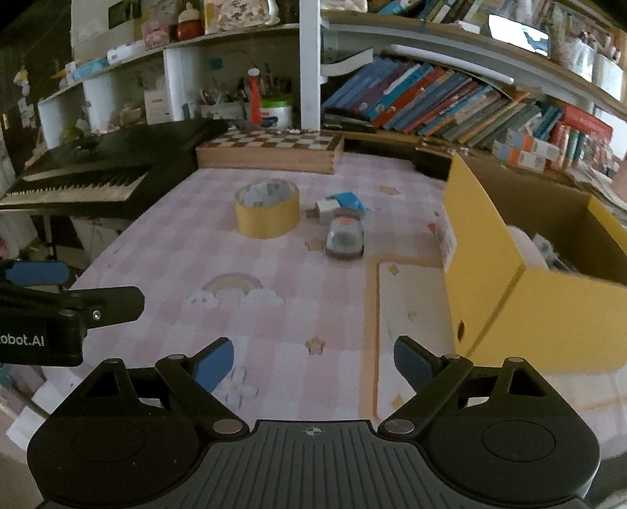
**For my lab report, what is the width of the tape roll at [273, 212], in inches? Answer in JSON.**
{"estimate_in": 3.1}

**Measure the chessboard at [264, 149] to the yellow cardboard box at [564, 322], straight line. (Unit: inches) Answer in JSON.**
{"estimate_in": 20.2}

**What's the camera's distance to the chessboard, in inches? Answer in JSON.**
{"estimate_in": 19.7}

